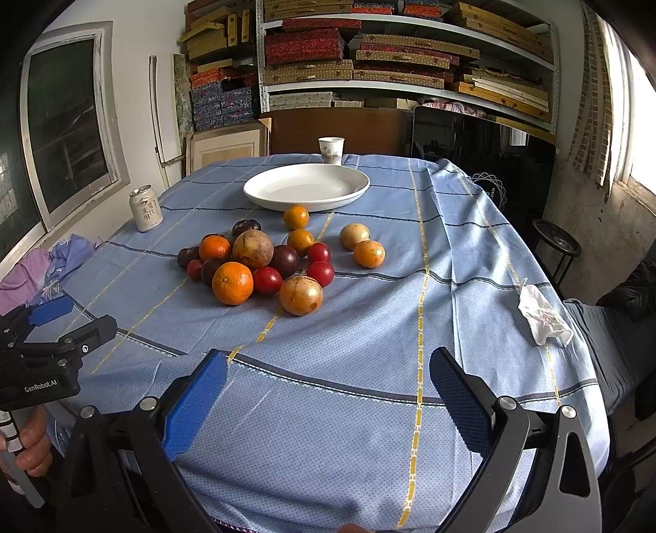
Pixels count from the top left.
[request] Is the gap between the camera and the surface at x=520, y=210 smaller than 20 inches? Yes or no?
[reply] No
[request] Measured from the camera, is the surface at x=465, y=276 farther than the surface at x=285, y=322? Yes or no?
[reply] Yes
[request] Distance from camera: which is greater, the surface at x=404, y=155 or the surface at x=292, y=167?
[reply] The surface at x=404, y=155
[request] Is it the case that the surface at x=150, y=364 lies farther from the camera than the surface at x=458, y=116? Yes or no?
[reply] No
[request] What's the spatial distance between the surface at x=520, y=210 and the surface at x=292, y=167?
[reply] Around 57.8 inches
[request] how far is the surface at x=465, y=276 from the surface at x=458, y=116 in real life
[reply] Around 49.6 inches
[request] Tell me the distance between the surface at x=285, y=322 and the surface at x=150, y=364.
[reply] Around 5.7 inches
